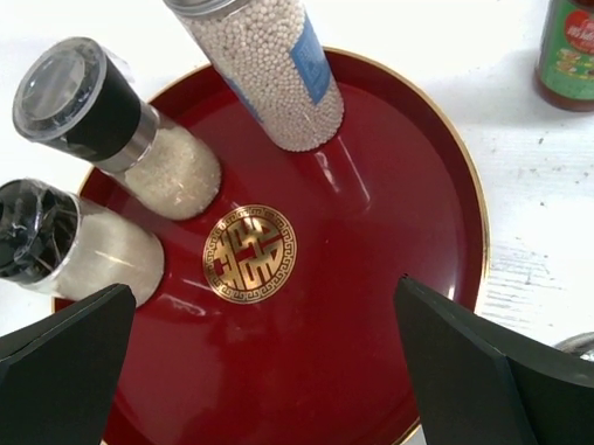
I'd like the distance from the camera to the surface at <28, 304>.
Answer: 37.2 cm
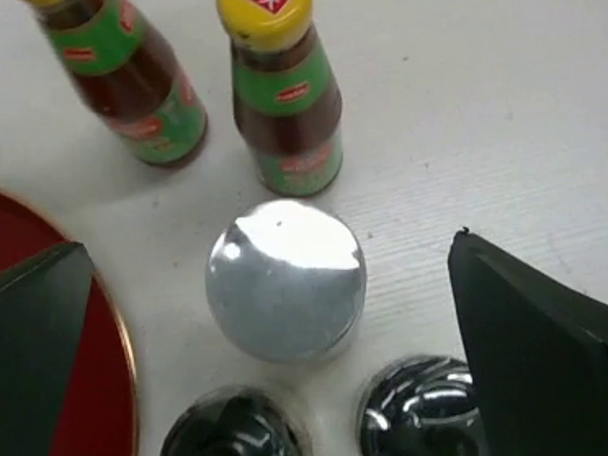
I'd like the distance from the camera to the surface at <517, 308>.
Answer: 10.5 cm
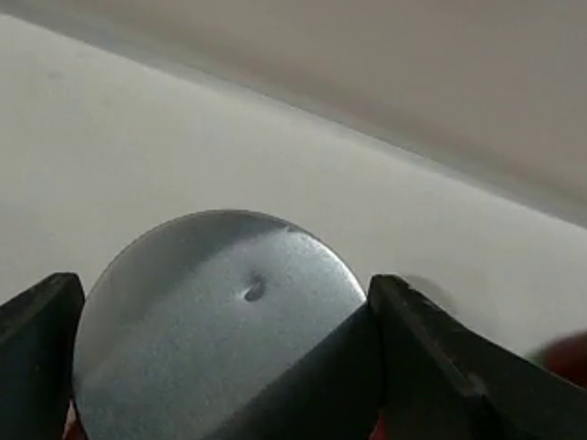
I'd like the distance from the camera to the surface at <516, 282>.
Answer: 68.0 cm
